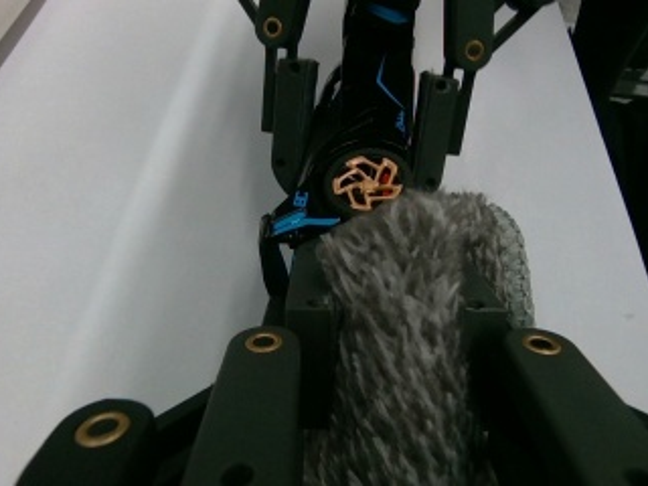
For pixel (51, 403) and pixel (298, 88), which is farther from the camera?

pixel (51, 403)

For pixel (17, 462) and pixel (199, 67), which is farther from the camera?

pixel (199, 67)

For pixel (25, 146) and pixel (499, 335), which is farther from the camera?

pixel (25, 146)

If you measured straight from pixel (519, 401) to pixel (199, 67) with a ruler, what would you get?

21.7 cm

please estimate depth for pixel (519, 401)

6.2 cm

